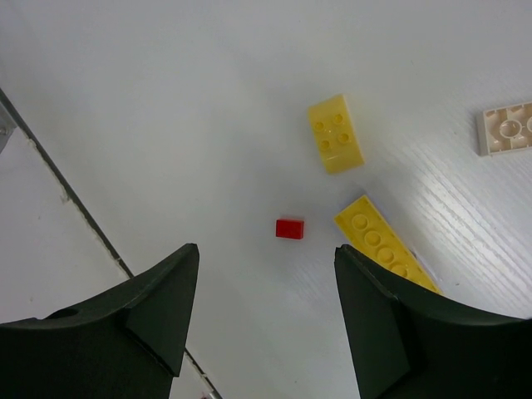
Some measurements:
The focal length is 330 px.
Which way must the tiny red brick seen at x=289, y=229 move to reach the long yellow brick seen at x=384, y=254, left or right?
right
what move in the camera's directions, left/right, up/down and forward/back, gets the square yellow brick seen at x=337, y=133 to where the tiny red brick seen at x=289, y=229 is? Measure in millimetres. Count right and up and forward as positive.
(-37, -80, +32)
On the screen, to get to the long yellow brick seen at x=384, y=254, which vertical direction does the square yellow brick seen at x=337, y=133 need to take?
down
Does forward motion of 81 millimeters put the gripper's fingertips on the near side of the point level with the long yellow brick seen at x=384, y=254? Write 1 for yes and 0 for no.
0
